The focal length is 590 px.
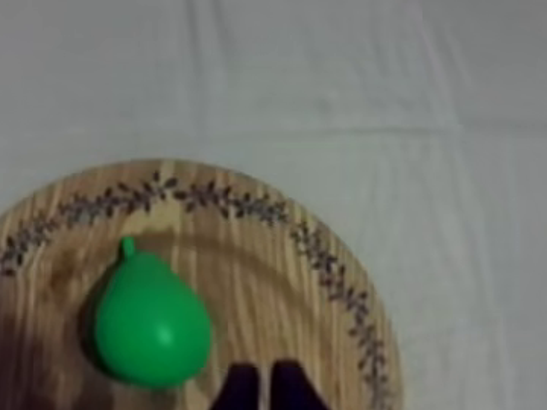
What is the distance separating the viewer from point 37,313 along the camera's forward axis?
344mm

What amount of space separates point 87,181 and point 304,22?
238 mm

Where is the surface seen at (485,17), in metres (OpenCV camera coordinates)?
(0.231, -0.204, 0.587)

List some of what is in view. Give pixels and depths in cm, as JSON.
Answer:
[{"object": "pear", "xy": [148, 327], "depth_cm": 32.4}, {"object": "board", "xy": [266, 257], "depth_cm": 40.4}]

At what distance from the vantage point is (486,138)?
530mm

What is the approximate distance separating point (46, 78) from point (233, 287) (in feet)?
0.66

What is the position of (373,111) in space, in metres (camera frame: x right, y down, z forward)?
(0.084, -0.079, 0.486)

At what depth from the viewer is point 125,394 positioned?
358 millimetres

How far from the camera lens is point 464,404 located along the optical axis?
0.44 meters

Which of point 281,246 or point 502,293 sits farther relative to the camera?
point 502,293

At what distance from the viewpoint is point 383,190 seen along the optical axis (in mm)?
466

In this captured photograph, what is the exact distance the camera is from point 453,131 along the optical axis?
514 mm

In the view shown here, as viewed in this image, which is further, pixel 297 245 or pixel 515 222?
pixel 515 222

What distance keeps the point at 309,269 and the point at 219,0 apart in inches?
9.15

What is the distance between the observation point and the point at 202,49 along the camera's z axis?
0.45 meters

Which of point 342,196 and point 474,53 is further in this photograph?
point 474,53

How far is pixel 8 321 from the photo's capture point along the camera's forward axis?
0.33 metres

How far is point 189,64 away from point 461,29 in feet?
0.97
